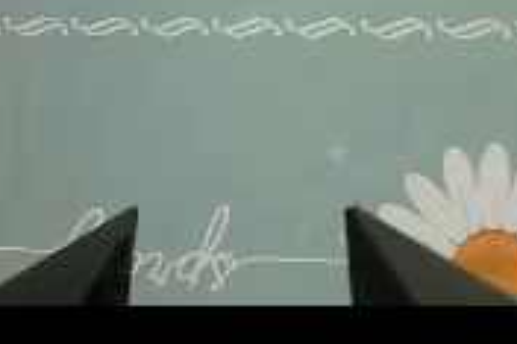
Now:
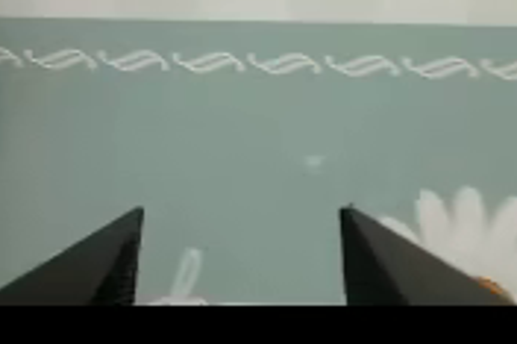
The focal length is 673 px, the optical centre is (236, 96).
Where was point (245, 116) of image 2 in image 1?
[281, 79]
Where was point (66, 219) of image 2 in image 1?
[110, 181]
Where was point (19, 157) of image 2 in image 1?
[65, 122]
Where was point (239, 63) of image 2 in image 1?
[276, 27]
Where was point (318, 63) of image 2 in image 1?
[354, 27]
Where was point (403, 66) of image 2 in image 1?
[438, 28]
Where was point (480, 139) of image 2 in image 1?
[513, 99]
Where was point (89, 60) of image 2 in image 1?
[132, 27]
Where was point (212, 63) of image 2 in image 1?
[249, 28]
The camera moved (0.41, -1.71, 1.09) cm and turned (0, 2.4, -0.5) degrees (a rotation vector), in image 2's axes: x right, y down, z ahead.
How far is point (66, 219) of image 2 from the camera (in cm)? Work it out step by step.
Match in image 1: (110, 181)
Lens distortion: small
Corrected for the turn = (110, 181) rotated by (0, -2.4, 0.5) degrees = (80, 181)
Shift in y = 181 - 219 = -38 px
Pixels from centre = 181 - 96 = 85 px
Depth = (focal length × move down - pixels from centre × move ahead) / shift = (673 × (-1.71) - 85 × 1.09) / (-38) = (-1150.83 - 92.65) / (-38) = -1243.48 / (-38) = 32.7 cm
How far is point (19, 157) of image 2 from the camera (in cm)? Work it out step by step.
Match in image 1: (65, 122)
Lens distortion: small
Corrected for the turn = (65, 122) rotated by (0, -2.4, 0.5) degrees = (34, 121)
Shift in y = 121 - 157 = -36 px
Pixels from centre = 121 - 96 = 25 px
Depth = (focal length × move down - pixels from centre × move ahead) / shift = (673 × (-1.71) - 25 × 1.09) / (-36) = (-1150.83 - 27.25) / (-36) = -1178.08 / (-36) = 32.7 cm
